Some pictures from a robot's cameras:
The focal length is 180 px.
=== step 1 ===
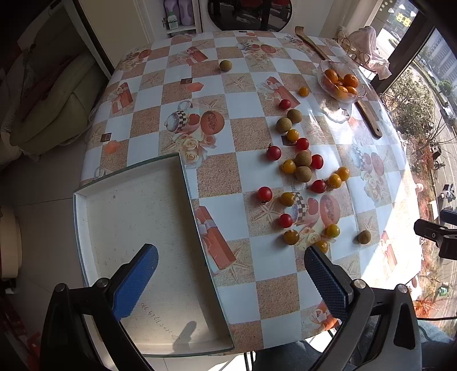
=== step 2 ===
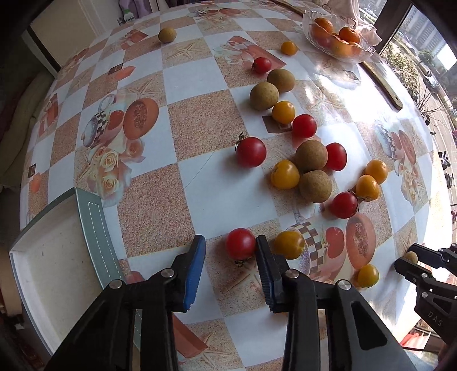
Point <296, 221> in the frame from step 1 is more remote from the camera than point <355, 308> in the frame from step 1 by 197 mm.
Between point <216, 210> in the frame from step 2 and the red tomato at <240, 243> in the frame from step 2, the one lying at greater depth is point <216, 210> in the frame from step 2.
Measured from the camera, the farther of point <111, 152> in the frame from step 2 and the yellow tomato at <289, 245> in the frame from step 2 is point <111, 152> in the frame from step 2.
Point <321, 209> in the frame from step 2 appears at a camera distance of 129 mm.
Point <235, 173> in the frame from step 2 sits 134 mm from the camera.
